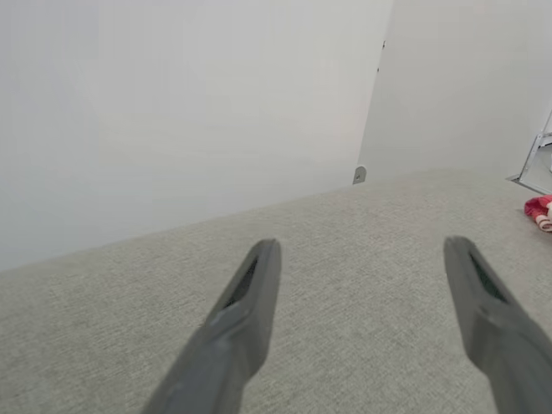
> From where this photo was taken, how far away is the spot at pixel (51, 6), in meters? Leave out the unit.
0.324
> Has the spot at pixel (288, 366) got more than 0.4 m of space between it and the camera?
No
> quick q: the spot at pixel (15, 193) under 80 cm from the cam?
Yes
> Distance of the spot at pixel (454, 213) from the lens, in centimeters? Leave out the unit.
34.8
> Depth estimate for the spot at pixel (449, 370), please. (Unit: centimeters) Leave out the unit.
19.6
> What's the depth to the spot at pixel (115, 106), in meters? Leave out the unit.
0.385
